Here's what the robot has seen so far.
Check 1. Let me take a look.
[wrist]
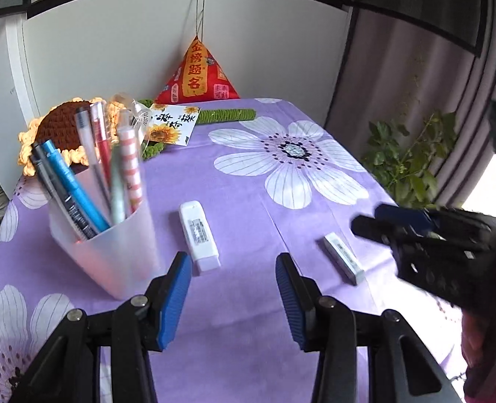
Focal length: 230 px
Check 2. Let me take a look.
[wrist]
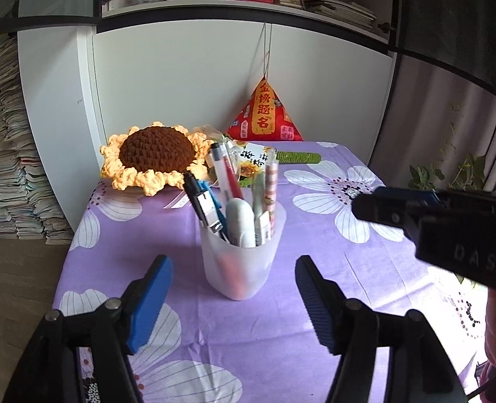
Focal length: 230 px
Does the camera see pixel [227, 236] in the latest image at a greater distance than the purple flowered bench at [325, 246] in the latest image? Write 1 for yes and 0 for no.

0

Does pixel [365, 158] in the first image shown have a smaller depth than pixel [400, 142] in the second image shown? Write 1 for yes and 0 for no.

1

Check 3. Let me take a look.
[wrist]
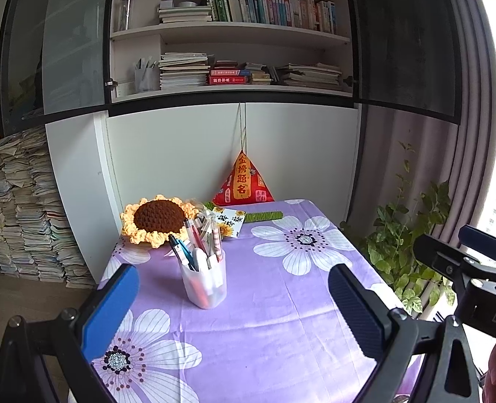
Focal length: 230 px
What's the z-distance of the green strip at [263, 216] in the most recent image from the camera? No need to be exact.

Approx. 24 in.

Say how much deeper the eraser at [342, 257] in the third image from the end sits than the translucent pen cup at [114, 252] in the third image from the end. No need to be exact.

Approx. 4 in.

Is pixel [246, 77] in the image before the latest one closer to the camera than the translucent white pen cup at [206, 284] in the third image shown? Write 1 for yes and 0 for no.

0

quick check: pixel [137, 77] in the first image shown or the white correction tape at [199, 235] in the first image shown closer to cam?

The white correction tape at [199, 235] in the first image shown.

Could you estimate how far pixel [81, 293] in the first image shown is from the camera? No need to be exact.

Approx. 6 in.

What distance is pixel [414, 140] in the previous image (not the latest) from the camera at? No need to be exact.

Approx. 27 in.

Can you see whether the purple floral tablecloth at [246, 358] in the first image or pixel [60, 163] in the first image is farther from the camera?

The purple floral tablecloth at [246, 358] in the first image.

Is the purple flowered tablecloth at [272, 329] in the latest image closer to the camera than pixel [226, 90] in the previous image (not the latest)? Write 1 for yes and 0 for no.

1

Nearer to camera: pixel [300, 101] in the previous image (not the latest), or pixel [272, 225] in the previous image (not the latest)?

Pixel [272, 225] in the previous image (not the latest).

